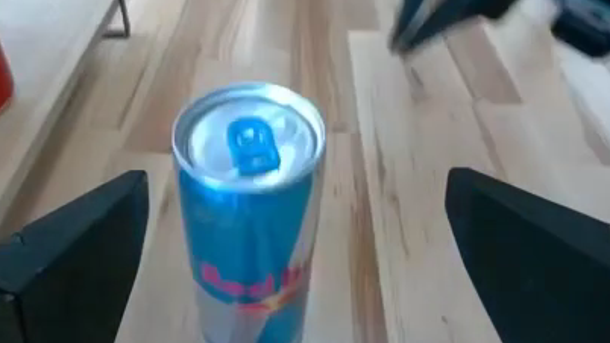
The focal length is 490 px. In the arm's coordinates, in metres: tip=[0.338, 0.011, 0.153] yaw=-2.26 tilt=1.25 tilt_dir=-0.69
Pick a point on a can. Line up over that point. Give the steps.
Can: pixel (248, 228)
Spot straight below the gripper: below the image
Gap right in the image: about -0.013 m
Gap up in the image: about 0.025 m
Image right, in the arm's axes = (cos(yaw), sin(yaw)) = (cos(-2.26), sin(-2.26)) = (-0.636, -0.772)
Image up, in the arm's axes = (-sin(yaw), cos(yaw)) = (0.772, -0.636)
Move = gap right * image right + gap up * image up = -0.013 * (-0.636, -0.772) + 0.025 * (0.772, -0.636) = (0.028, -0.006) m
New position = tip + move = (0.338, 0.011) + (0.028, -0.006) = (0.366, 0.005) m
Length of the move = sqrt(0.028^2 + (-0.006)^2) = 0.029 m
Lined up to begin with (within 0.02 m)? 0.029 >= 0.02, so no
